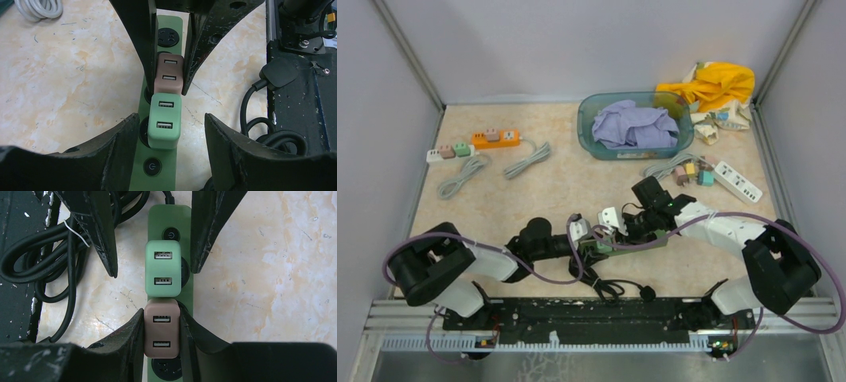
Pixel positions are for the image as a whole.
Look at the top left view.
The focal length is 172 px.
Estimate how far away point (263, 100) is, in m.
0.236
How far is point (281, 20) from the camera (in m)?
0.303
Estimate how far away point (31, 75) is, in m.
0.236
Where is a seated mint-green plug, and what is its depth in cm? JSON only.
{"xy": [164, 119], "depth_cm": 13.3}
